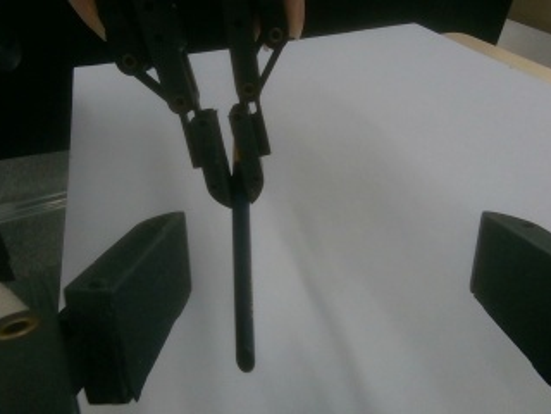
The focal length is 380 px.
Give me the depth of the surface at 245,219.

157 millimetres

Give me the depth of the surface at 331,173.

291 millimetres

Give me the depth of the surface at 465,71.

426 millimetres

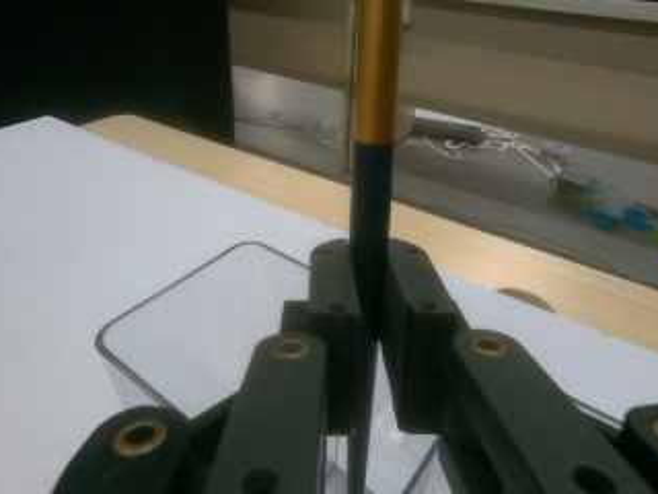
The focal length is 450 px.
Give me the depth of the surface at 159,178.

396 millimetres

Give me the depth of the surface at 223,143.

1314 millimetres

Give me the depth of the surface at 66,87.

861 millimetres

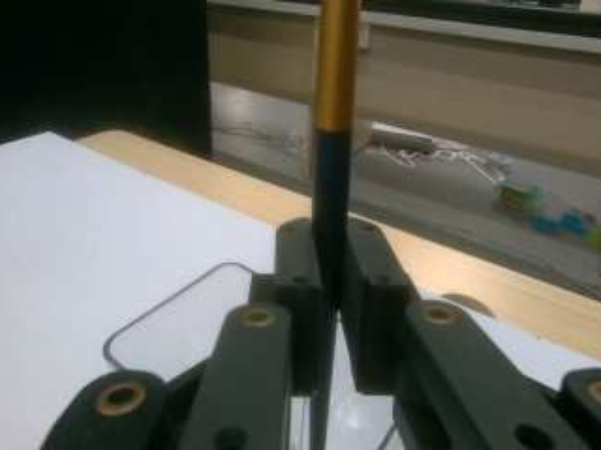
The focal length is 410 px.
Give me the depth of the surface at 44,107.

837 millimetres

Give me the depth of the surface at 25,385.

224 millimetres

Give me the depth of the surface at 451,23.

1101 millimetres

